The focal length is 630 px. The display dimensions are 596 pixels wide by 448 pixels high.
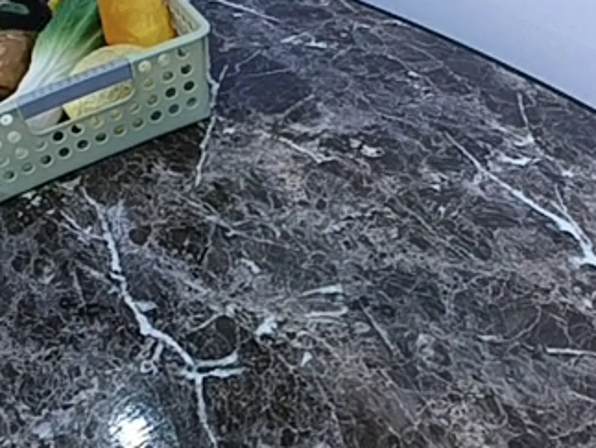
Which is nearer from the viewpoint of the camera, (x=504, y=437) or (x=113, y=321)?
(x=504, y=437)

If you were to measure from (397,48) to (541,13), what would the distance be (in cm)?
13.3

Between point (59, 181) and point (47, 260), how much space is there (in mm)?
80

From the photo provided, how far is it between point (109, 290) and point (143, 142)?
143mm

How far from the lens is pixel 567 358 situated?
32.5cm

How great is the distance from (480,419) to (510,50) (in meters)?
0.369

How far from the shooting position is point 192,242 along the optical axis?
40.1cm

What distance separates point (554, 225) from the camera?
1.292ft

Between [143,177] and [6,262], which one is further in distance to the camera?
[143,177]

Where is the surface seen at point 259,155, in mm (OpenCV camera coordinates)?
(-28, -49, 457)

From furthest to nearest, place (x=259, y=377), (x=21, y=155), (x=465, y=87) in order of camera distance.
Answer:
(x=465, y=87) → (x=21, y=155) → (x=259, y=377)

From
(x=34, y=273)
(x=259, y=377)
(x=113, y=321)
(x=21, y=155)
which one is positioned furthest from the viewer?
(x=21, y=155)

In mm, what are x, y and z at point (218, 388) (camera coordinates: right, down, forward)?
(-42, 87, 326)

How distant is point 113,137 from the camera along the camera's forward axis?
1.495ft

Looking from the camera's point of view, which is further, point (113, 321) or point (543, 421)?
point (113, 321)

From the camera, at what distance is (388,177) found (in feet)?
1.421

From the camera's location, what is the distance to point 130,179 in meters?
0.447

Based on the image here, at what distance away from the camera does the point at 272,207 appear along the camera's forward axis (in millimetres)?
418

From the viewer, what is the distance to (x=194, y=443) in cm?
30.5

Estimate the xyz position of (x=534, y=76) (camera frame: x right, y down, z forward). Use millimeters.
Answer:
(215, -137, 542)

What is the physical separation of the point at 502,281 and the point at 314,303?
0.114 meters

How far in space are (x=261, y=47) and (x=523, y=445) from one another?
1.348ft

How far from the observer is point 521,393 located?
313mm
